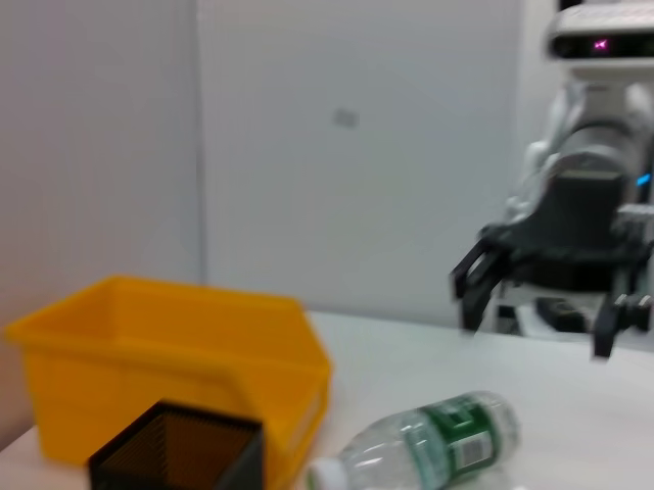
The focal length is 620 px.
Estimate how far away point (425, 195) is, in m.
0.794
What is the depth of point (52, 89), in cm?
54.8
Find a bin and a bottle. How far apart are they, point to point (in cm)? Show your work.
Bin: at (89, 380), depth ≈ 45.3 cm
Bottle: at (425, 448), depth ≈ 45.4 cm
Difference across the image ≈ 24.8 cm
Depth difference = 45.4 - 45.3 = 0.1 cm
Total distance = sqrt(difference across the image^2 + depth difference^2) = sqrt(24.8^2 + 0.1^2) = 24.8 cm
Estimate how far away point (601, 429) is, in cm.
57.5
